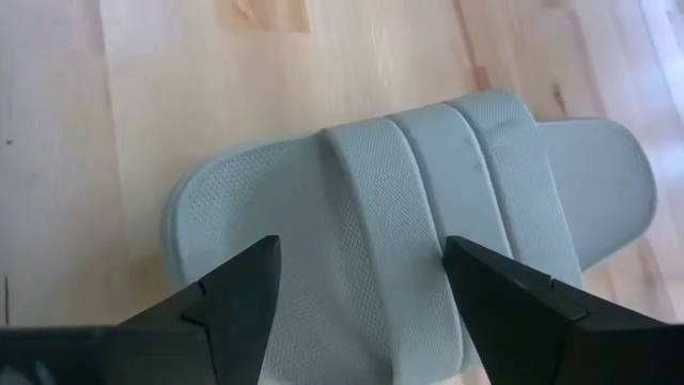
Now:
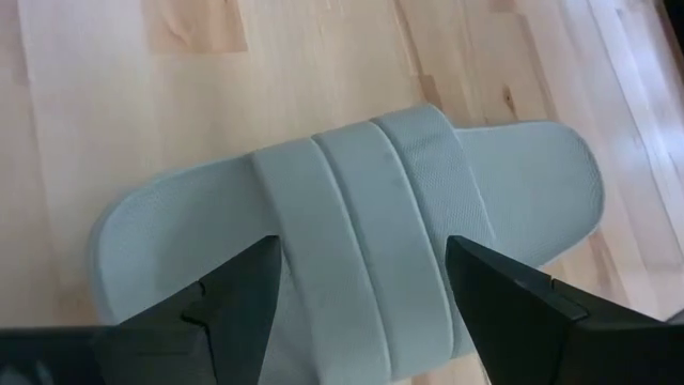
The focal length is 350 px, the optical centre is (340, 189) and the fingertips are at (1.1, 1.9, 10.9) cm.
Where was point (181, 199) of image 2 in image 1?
[254, 173]
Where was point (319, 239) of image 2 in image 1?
[394, 222]
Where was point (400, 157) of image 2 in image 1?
[478, 141]
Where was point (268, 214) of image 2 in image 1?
[342, 193]
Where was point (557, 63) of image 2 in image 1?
[606, 60]
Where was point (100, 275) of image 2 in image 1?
[177, 245]
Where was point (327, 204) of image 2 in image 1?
[403, 186]
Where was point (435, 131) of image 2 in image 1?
[511, 115]
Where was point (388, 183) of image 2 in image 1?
[464, 168]
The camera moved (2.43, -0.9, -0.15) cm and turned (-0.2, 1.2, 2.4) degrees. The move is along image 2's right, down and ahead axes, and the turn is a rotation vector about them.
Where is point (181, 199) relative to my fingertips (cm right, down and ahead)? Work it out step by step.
Same point in image 1: (254, 173)
Lens distortion: small
Without the rotation = (254, 173) rotated by (0.2, -1.2, -2.4) degrees = (246, 175)
Disparity in x = 246 − 181 = 65 px
Pixels from centre = 246 − 340 = -94 px
Depth = (focal length × move right − pixels from centre × move ahead) ÷ disparity = (350 × 2.43 − (-94) × (-0.15)) ÷ 65 = (850.5 − 14.1) ÷ 65 = 836.4 ÷ 65 = 12.9 cm
Right of the camera = (x − centre x) × depth ÷ focal length = (181 − 340) × 12.9 ÷ 350 = -5.9 cm
Down from the camera = (y − centre y) × depth ÷ focal length = (199 − 189) × 12.9 ÷ 350 = 0.4 cm
From the fingertips = (right, down, depth) − fingertips = (-5.9, 0.4, 12.9) − (1.1, 1.9, 10.9) = (-7.0, -1.5, 2.0) cm
Is that point where the fingertips would close? no
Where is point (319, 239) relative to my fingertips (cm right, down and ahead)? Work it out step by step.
Same point in image 1: (394, 222)
Lens distortion: small
Without the rotation = (394, 222) rotated by (0.2, -1.2, -2.4) degrees = (388, 219)
Disparity in x = 388 − 319 = 69 px
Pixels from centre = 388 − 340 = 48 px
Depth = (focal length × move right − pixels from centre × move ahead) ÷ disparity = (350 × 2.43 − 48 × (-0.15)) ÷ 69 = (850.5 − (-7.2)) ÷ 69 = 857.7 ÷ 69 = 12.4 cm
Right of the camera = (x − centre x) × depth ÷ focal length = (319 − 340) × 12.4 ÷ 350 = -0.7 cm
Down from the camera = (y − centre y) × depth ÷ focal length = (239 − 189) × 12.4 ÷ 350 = 1.8 cm
From the fingertips = (right, down, depth) − fingertips = (-0.7, 1.8, 12.4) − (1.1, 1.9, 10.9) = (-1.8, -0.1, 1.5) cm
Is that point where the fingertips would close? maybe
